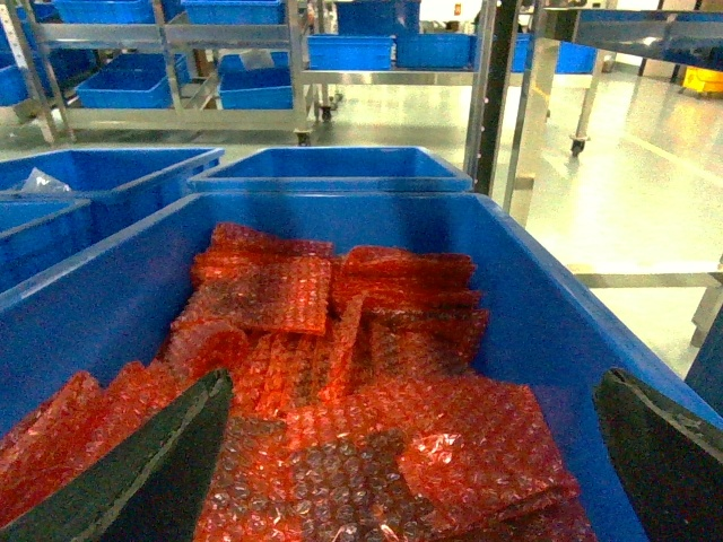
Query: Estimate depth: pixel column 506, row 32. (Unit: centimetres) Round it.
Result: 71cm
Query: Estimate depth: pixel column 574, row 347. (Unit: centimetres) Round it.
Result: 26cm
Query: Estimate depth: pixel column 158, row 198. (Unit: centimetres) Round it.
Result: 66cm
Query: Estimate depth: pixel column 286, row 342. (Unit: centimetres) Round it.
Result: 38cm
